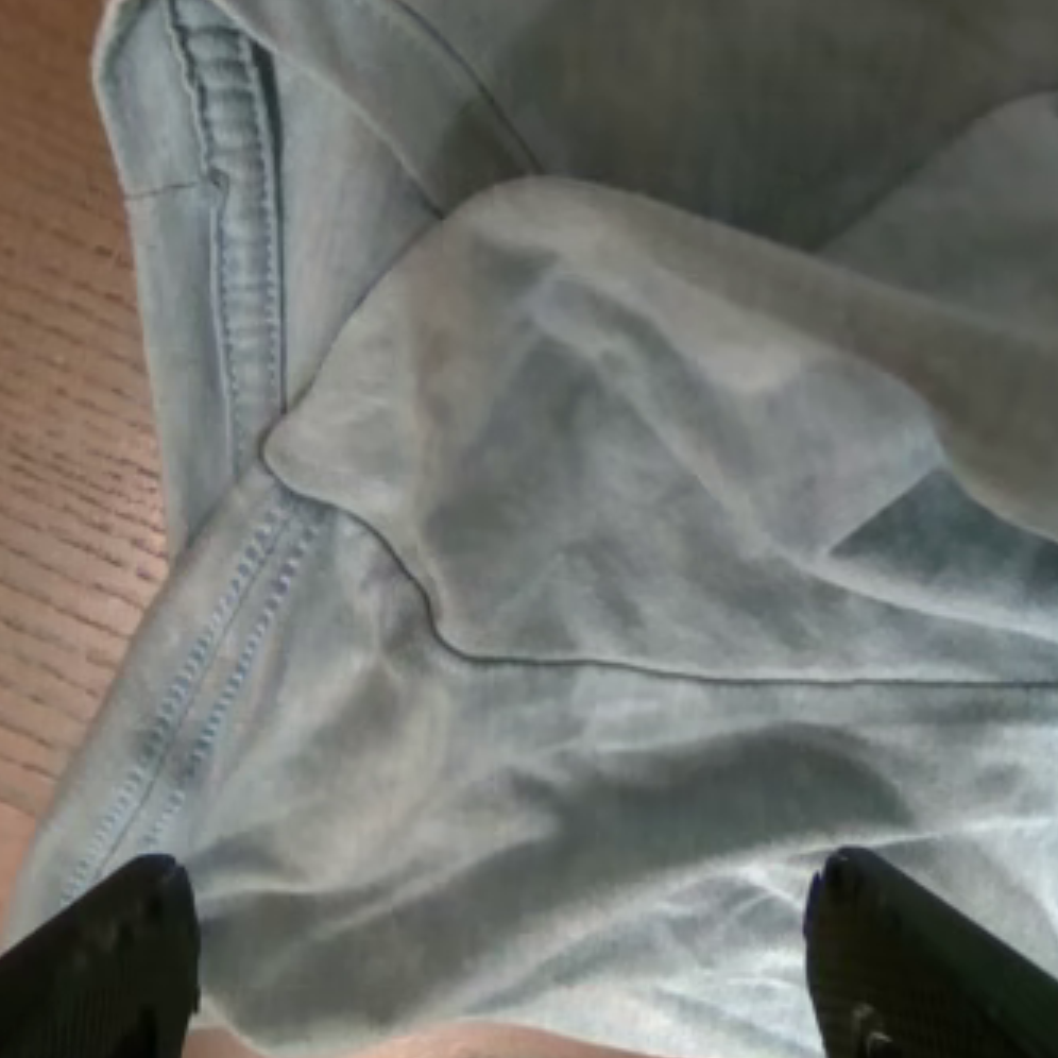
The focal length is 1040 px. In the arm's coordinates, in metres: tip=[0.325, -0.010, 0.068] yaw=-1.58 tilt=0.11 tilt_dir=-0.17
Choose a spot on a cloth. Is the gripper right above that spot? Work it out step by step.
Cloth: pixel (830, 358)
Where the gripper would land: (490, 601)
Gap right in the picture: about 0.046 m
Gap up in the picture: about 0.040 m
Picture right, in the arm's axes = (cos(yaw), sin(yaw)) = (cos(-1.58), sin(-1.58)) = (-0.009, -1.000)
Picture up, in the arm's axes = (-sin(yaw), cos(yaw)) = (1.000, -0.009)
Move = gap right * picture right + gap up * picture up = 0.046 * (-0.009, -1.000) + 0.040 * (1.000, -0.009) = (0.040, -0.046) m
Goal = tip + move = (0.325, -0.010) + (0.040, -0.046) = (0.365, -0.056) m
Length of the move = sqrt(0.040^2 + (-0.046)^2) = 0.061 m
Lined up (within 0.02 m)? 0.061 >= 0.02, so no
